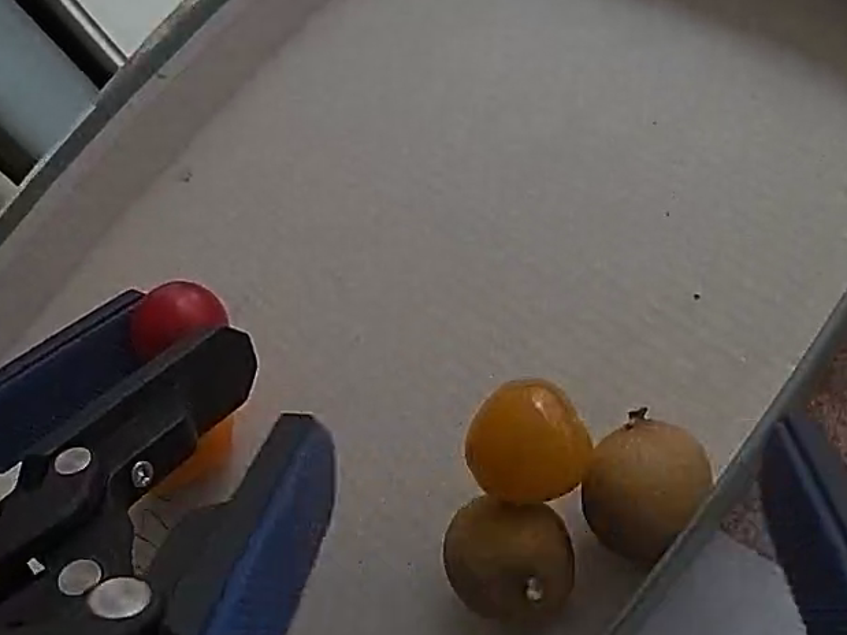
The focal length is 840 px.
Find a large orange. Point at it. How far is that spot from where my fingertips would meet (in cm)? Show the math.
Where the fingertips would meet: pixel (550, 450), depth ~ 12.9 cm
Large orange: pixel (531, 446), depth ~ 14.3 cm
Ahead = object depth - fingertip depth = 14.3 - 12.9 = 1.4 cm
Right of the fingertips ~ -0.3 cm
Down from the fingertips ~ 0.3 cm
Straight-line distance = sqrt(ahead**2 + right**2 + down**2) = sqrt(1.4**2 + (-0.3)**2 + 0.3**2) = 1.5 cm
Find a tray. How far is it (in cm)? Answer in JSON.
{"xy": [600, 114], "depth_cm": 22.0}
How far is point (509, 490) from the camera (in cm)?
14.5
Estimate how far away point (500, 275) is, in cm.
20.3
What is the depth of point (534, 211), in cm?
21.0
